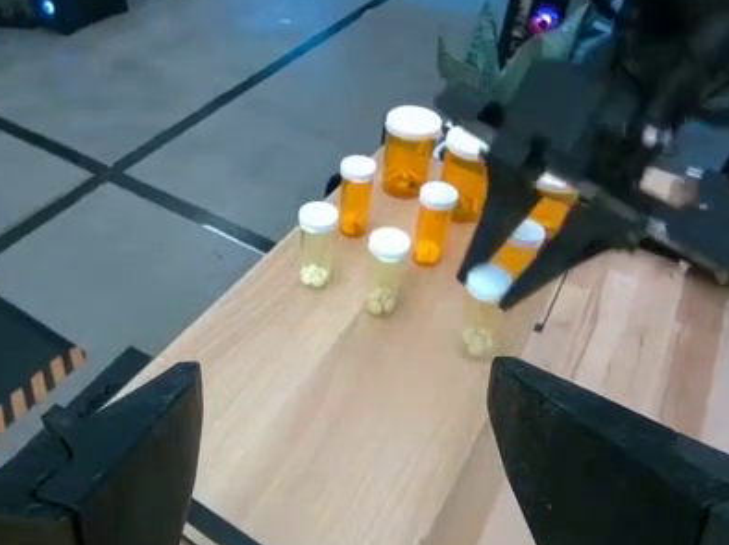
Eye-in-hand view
The side offset from the fingertips to the small bottle near x=439, y=194 works out to 9.3 centimeters right.
Moving straight along its axis, the tool tip reaches the level of the small bottle near x=439, y=194 after 32.2 centimeters.
